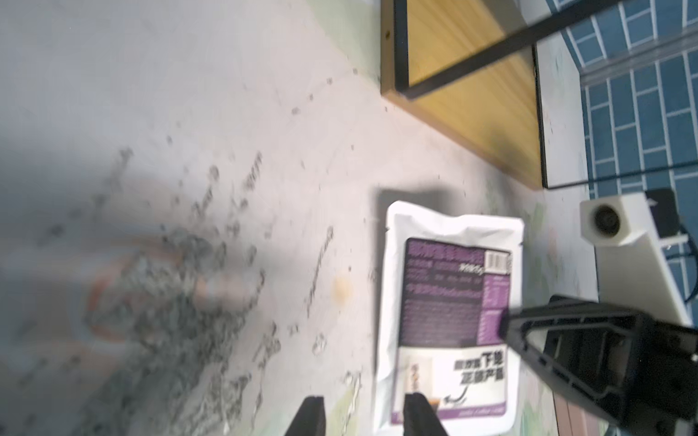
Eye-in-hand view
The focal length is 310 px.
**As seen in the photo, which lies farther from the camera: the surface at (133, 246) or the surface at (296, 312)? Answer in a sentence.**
Checking the surface at (133, 246) against the surface at (296, 312), the farther from the camera turns out to be the surface at (296, 312).

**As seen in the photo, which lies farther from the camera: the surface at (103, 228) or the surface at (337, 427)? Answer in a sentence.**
Checking the surface at (103, 228) against the surface at (337, 427), the farther from the camera turns out to be the surface at (337, 427).

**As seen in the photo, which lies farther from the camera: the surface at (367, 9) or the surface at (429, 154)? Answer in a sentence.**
Checking the surface at (367, 9) against the surface at (429, 154), the farther from the camera turns out to be the surface at (429, 154).

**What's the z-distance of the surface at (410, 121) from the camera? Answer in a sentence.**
The range from the camera to the surface at (410, 121) is 8.1in.

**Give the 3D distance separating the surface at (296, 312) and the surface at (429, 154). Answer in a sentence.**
Measured point to point, the surface at (296, 312) and the surface at (429, 154) are 5.5in apart.

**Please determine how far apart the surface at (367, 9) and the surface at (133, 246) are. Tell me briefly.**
Straight-line distance, the surface at (367, 9) to the surface at (133, 246): 6.8in.

